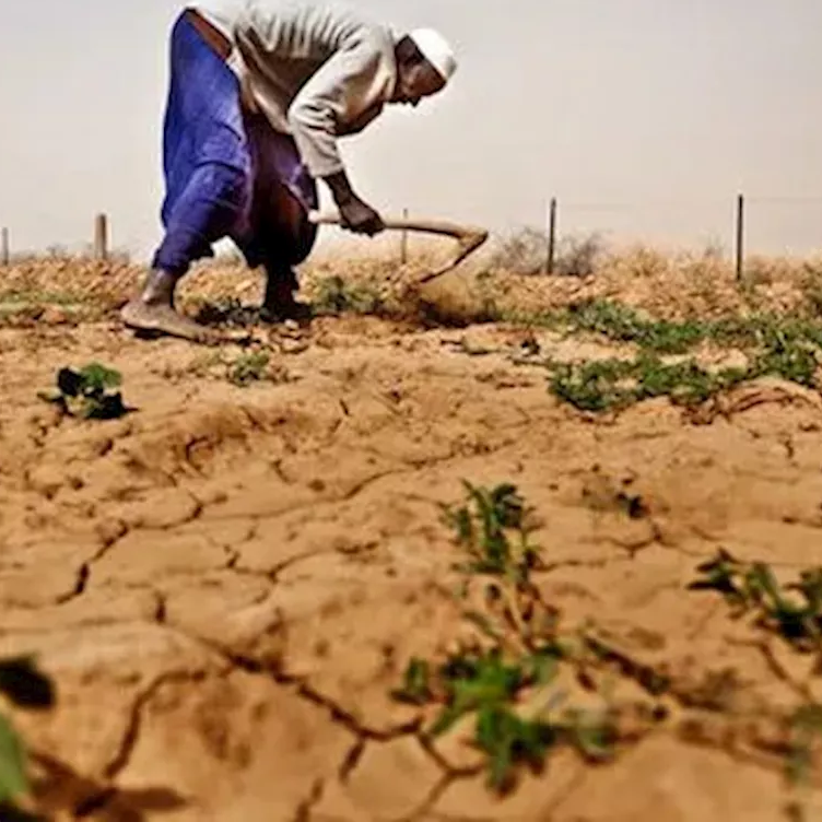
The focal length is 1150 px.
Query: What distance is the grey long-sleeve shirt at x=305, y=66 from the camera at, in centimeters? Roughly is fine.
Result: 383 centimeters
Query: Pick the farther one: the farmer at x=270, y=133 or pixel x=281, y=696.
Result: the farmer at x=270, y=133
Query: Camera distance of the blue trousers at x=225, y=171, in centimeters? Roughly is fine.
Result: 368 centimeters
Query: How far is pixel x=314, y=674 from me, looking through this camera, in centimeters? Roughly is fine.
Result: 174 centimeters
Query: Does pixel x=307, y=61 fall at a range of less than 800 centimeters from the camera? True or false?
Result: true
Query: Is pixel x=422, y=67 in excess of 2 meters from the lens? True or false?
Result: true
